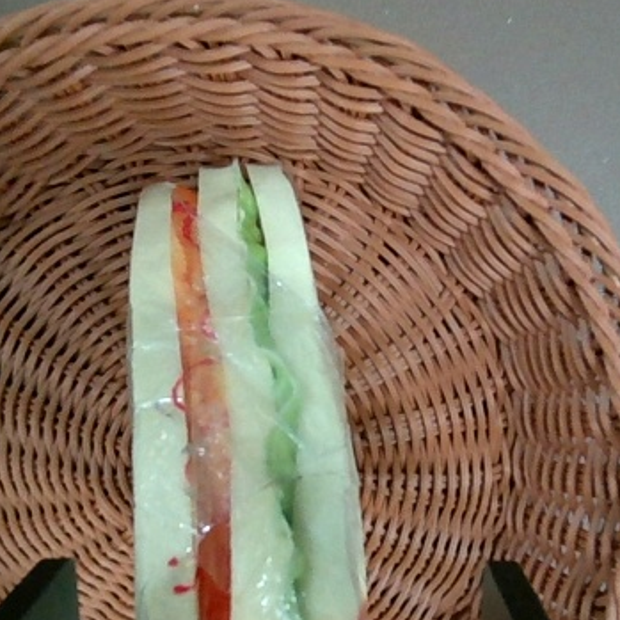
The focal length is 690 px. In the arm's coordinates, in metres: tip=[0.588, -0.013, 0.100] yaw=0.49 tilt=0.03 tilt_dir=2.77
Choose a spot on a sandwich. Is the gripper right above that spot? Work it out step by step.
Sandwich: pixel (240, 446)
Spot straight below the gripper: (285, 570)
Offset right in the image ≈ -0.009 m
Offset up in the image ≈ 0.032 m
Image right, in the arm's axes = (cos(yaw), sin(yaw)) = (cos(0.49), sin(0.49)) = (0.882, 0.471)
Image up, in the arm's axes = (-sin(yaw), cos(yaw)) = (-0.471, 0.882)
Move = offset right × image right + offset up × image up = -0.009 × (0.882, 0.471) + 0.032 × (-0.471, 0.882) = (-0.023, 0.024) m
New position = tip + move = (0.588, -0.013) + (-0.023, 0.024) = (0.565, 0.011) m
Distance to move = √((-0.023)² + 0.024²) = 0.033 m
Lined up (within 0.02 m)? 0.033 ≥ 0.02, so no
